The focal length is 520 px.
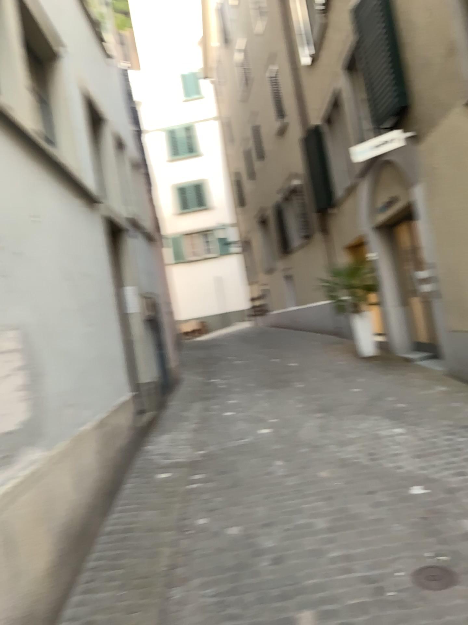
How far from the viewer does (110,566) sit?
2848 mm

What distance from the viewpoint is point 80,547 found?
9.55 feet

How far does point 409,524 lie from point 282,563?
73cm

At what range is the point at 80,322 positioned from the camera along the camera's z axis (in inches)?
149

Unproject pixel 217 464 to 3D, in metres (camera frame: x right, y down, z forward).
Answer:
(-0.15, 1.24, 4.27)

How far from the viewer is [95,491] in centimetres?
338

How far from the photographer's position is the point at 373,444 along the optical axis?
4.11m

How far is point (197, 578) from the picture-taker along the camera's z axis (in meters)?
2.65

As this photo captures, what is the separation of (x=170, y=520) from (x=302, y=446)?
54.9 inches

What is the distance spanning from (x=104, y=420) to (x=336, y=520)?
1.93m

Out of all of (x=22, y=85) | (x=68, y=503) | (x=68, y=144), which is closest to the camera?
(x=68, y=503)

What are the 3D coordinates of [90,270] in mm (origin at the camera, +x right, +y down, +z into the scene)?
(-1207, -330, 4375)

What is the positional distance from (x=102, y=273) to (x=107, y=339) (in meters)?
0.69

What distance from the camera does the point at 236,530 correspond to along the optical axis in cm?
309

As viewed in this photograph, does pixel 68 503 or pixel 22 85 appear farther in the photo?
pixel 22 85

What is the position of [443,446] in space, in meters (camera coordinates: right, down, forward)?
(1.53, 1.00, 3.85)

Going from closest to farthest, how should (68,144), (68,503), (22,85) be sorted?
(68,503) < (22,85) < (68,144)

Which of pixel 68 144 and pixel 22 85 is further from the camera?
pixel 68 144

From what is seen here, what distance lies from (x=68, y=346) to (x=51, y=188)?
1075 mm

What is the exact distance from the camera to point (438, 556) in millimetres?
2494

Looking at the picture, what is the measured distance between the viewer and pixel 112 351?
4770mm

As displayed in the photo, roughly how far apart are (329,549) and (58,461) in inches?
58.3
